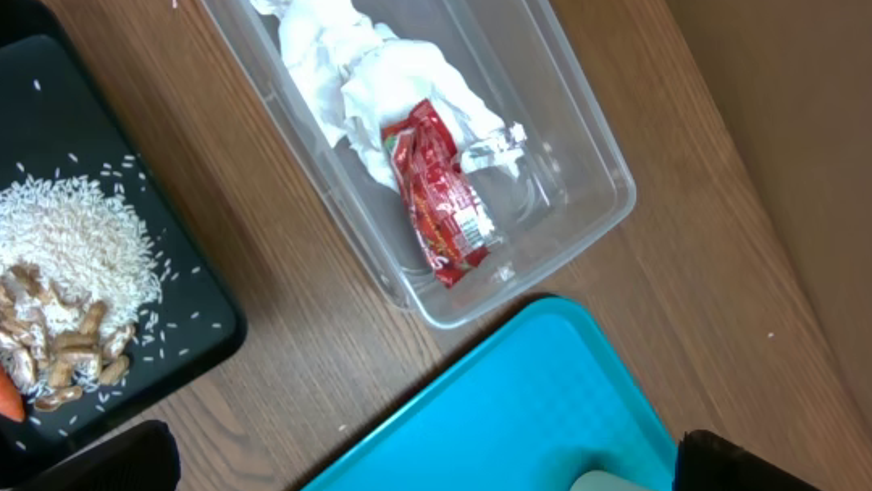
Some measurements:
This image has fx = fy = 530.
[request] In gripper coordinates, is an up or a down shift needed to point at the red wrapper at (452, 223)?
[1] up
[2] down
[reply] [2]
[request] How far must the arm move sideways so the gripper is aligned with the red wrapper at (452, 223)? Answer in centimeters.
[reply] Right: 1.9 centimeters.
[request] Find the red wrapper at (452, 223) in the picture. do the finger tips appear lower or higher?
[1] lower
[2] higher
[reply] [1]
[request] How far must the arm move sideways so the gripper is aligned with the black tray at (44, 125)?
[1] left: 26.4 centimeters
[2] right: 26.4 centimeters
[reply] [1]
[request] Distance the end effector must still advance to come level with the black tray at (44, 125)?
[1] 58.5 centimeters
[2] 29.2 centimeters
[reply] [2]
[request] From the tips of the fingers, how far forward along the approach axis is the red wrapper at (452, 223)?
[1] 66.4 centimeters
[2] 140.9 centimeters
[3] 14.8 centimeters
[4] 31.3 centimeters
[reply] [4]
